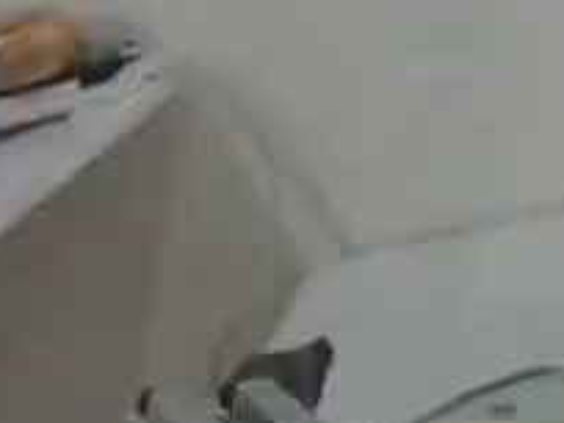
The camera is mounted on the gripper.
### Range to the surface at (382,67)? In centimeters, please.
Estimated at 75.9 cm.

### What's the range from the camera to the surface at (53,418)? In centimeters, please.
The camera is 98.9 cm from the surface at (53,418).

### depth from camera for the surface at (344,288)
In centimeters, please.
Estimated at 77.9 cm.

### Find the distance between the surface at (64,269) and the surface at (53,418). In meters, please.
~0.167 m

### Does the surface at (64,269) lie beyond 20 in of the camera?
yes

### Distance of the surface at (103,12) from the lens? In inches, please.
32.3 in or so.

